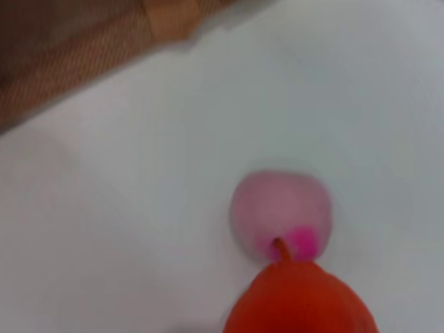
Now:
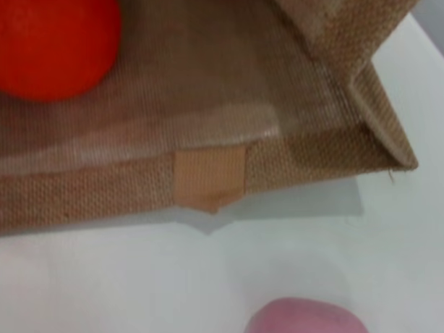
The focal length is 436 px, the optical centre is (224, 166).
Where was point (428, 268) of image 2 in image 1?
[374, 162]
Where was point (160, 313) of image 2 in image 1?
[158, 203]
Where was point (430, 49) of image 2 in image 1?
out of view
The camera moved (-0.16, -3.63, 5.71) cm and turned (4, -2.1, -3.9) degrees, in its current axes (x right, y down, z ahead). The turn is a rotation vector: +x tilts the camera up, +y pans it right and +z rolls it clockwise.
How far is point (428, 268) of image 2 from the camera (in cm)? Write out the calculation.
In image 1: (374, 162)
Lens distortion: small
Corrected for the turn = (374, 162) rotated by (-4, 2.1, 3.9) degrees = (391, 204)
Shift in y = 204 - 268 = -64 px
Pixels from centre = 204 - 166 = 38 px
Depth = (focal length * move down - pixels from centre * move ahead) / shift = (436 * (-3.63) - 38 * 5.71) / (-64) = (-1582.68 - 216.98) / (-64) = -1799.66 / (-64) = 28.1 cm
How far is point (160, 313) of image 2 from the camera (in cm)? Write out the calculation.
In image 1: (158, 203)
Lens distortion: small
Corrected for the turn = (158, 203) rotated by (-4, 2.1, 3.9) degrees = (170, 230)
Shift in y = 230 - 313 = -83 px
Pixels from centre = 230 - 166 = 64 px
Depth = (focal length * move down - pixels from centre * move ahead) / shift = (436 * (-3.63) - 64 * 5.71) / (-83) = (-1582.68 - 365.44) / (-83) = -1948.12 / (-83) = 23.5 cm
